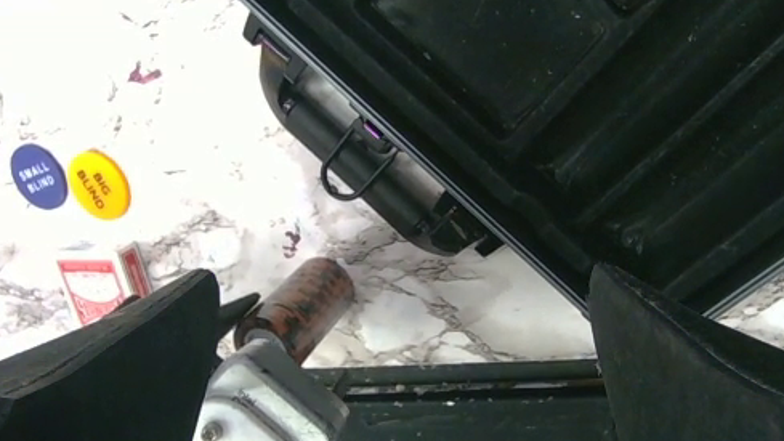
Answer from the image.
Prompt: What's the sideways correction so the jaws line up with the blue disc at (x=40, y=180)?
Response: left by 26.3 centimeters

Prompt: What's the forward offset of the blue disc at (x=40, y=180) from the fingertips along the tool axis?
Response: 21.1 centimeters

